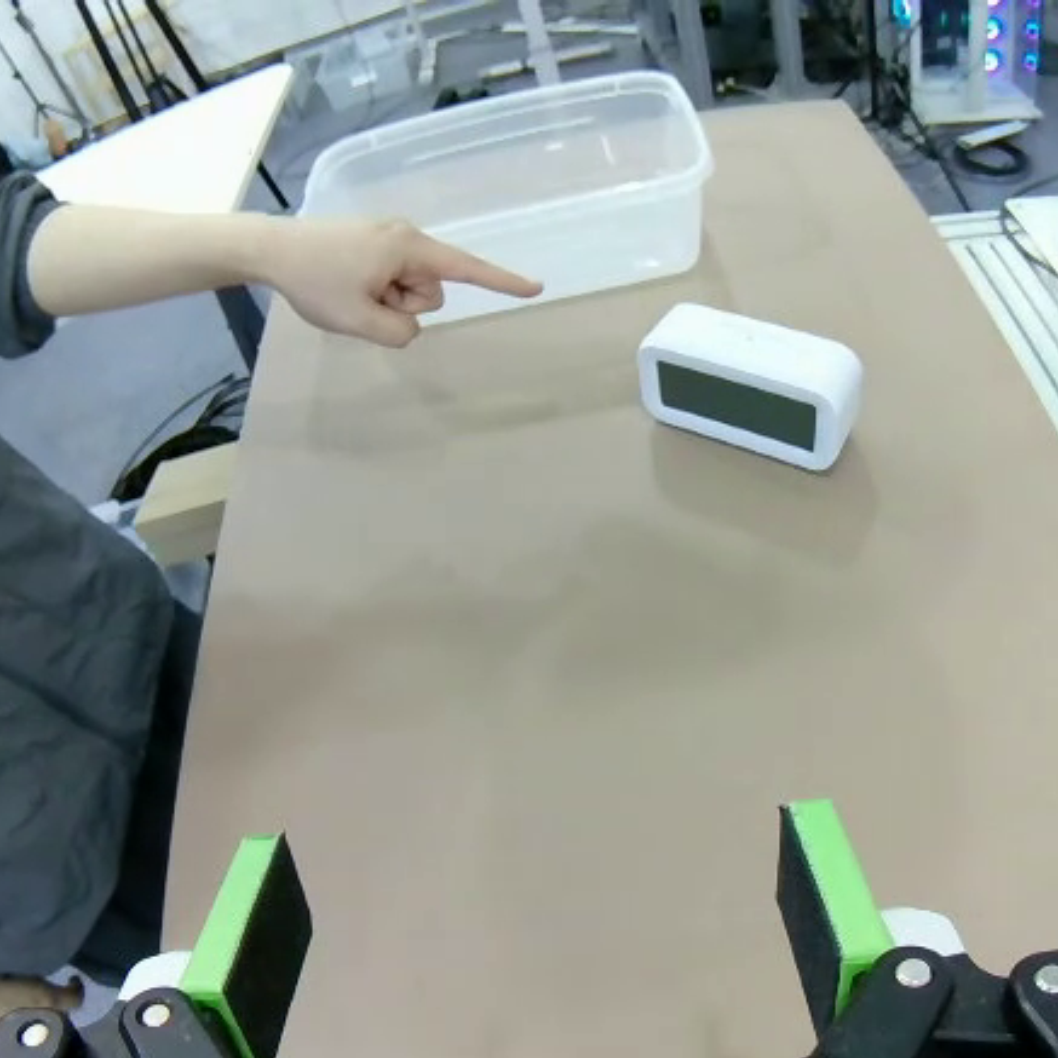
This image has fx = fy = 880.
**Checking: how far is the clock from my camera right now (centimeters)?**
50.3 centimetres

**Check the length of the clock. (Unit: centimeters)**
14.0 centimetres

